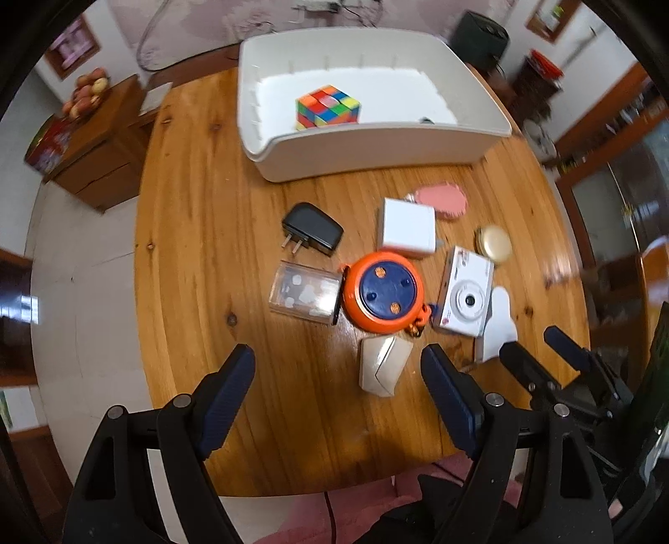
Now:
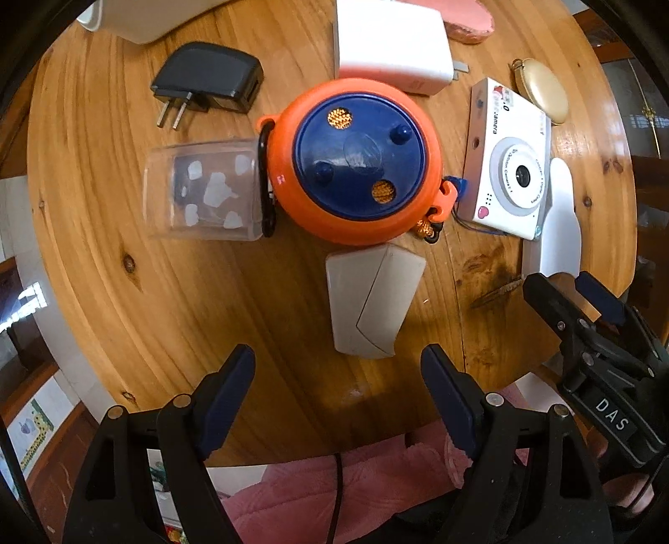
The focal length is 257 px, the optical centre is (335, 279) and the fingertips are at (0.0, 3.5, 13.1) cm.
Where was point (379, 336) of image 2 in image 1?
[387, 382]
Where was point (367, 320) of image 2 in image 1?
[381, 373]
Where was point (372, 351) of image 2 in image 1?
[381, 391]
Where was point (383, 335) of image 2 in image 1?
[388, 383]
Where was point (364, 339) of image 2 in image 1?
[378, 383]
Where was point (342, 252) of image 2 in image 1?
[371, 337]
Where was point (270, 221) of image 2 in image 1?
[337, 315]
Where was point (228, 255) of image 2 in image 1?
[306, 329]
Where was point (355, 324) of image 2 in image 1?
[374, 374]
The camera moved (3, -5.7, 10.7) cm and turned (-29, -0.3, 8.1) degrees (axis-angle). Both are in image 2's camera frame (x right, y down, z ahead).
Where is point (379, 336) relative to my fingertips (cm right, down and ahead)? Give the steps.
In image 1: (387, 382)
Lens distortion: too large to triangulate
Estimated depth ≈ 12.3 cm
Right of the camera = (x - centre x) · depth / focal length = (379 - 335) · 12.3 / 257 = 2.1 cm
Down from the camera = (y - centre y) · depth / focal length = (336 - 279) · 12.3 / 257 = 2.7 cm
Offset = (right, down, depth) - fingertips = (2.1, 2.7, 12.3) - (0.0, 3.5, 13.1) = (2.1, -0.8, -0.8) cm
Would closing now pinch that exact spot? maybe
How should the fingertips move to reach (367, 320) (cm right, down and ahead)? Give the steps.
In image 1: (381, 373)
Lens distortion: too large to triangulate
Estimated depth ≈ 12.1 cm
Right of the camera = (x - centre x) · depth / focal length = (367 - 335) · 12.1 / 257 = 1.5 cm
Down from the camera = (y - centre y) · depth / focal length = (320 - 279) · 12.1 / 257 = 1.9 cm
Offset = (right, down, depth) - fingertips = (1.5, 1.9, 12.1) - (0.0, 3.5, 13.1) = (1.5, -1.6, -1.0) cm
Would closing now pinch that exact spot? maybe
